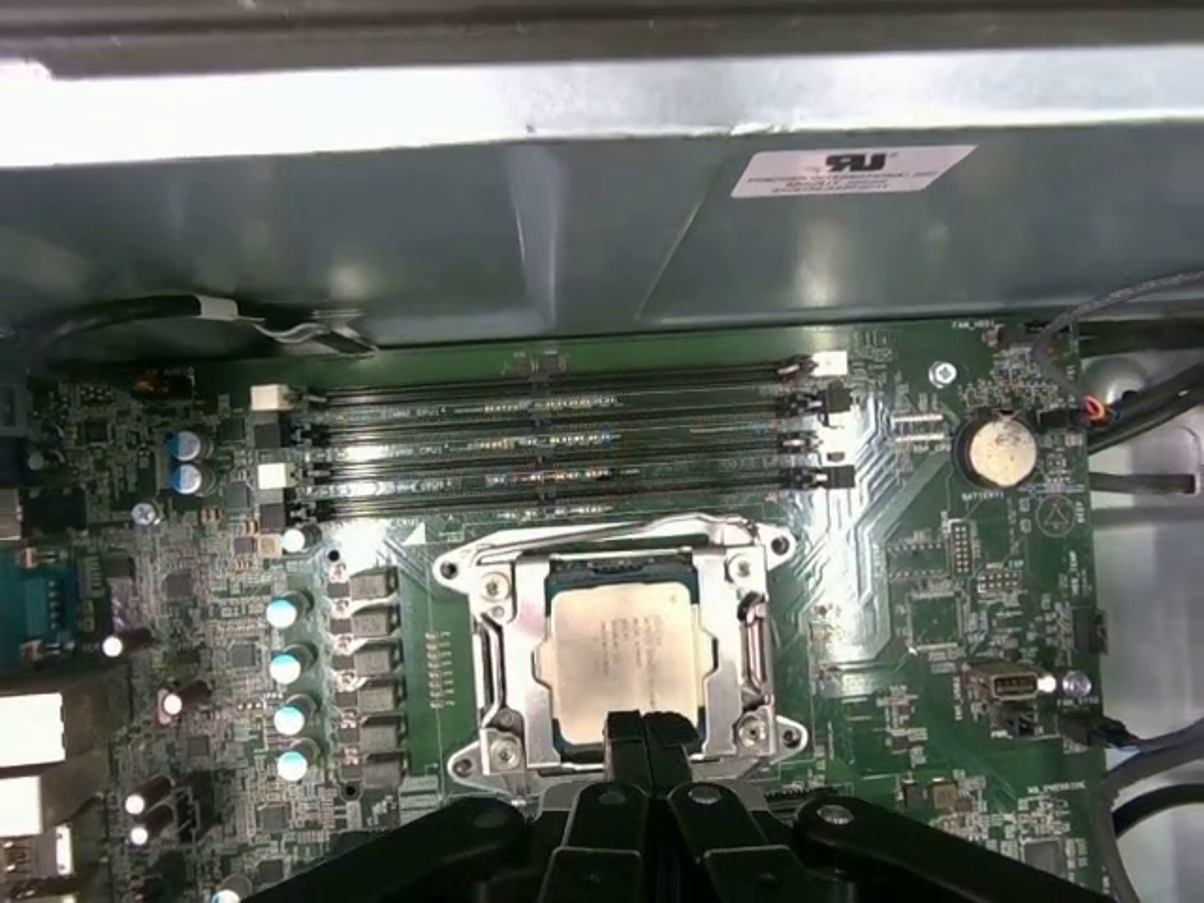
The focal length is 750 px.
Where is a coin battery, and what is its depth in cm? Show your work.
Pixel: (996, 450)
Endpoints: (952, 449), (1037, 449)
Apparent span = 1037 - 952 = 85 px
Real span ~ 2.4 cm
Distance = focal length * real span / apparent span = 750 * 2.4 / 85 = 21.2 cm
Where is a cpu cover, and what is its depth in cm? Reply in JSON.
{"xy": [629, 649], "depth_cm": 20.4}
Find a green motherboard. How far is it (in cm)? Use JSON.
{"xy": [903, 623], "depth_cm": 21.7}
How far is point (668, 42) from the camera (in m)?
0.063
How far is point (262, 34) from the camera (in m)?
0.061
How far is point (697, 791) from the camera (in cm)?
11.8
